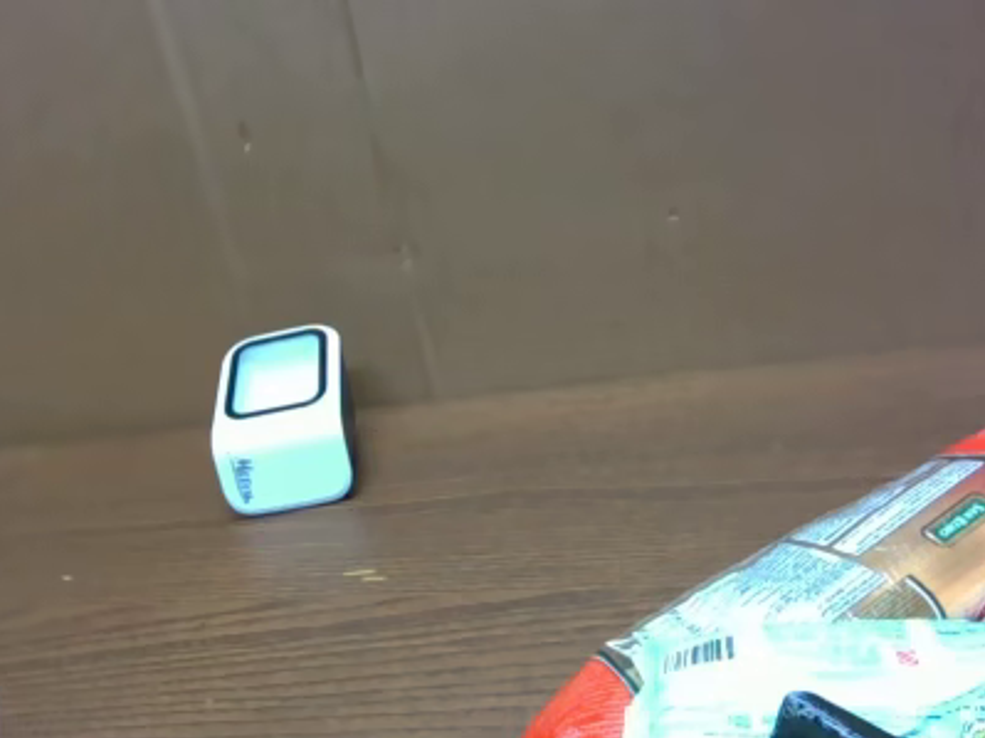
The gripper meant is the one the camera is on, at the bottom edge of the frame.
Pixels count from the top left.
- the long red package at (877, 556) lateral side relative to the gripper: Right
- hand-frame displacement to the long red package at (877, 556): Right 0.182 m / down 0.088 m / forward 0.176 m
